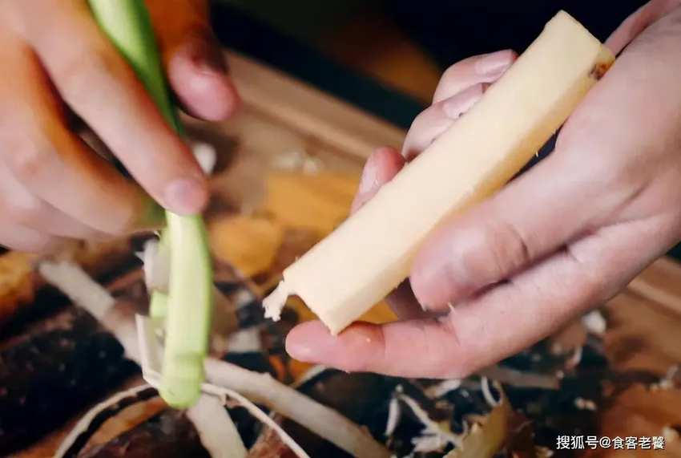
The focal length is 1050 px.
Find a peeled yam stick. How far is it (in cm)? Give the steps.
Position in the image: (447, 177)
Opposite edges: (271, 317), (596, 40)
Apparent size = sqrt((596 - 271)^2 + (317 - 40)^2) = 427 px
Physical size ≈ 11.0 cm
Distance = focal length * physical size / apparent size = 1050 * 11.0 / 427 = 27.0 cm
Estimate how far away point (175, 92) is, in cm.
28.9
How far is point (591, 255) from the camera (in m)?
0.286
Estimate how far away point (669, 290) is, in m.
0.370
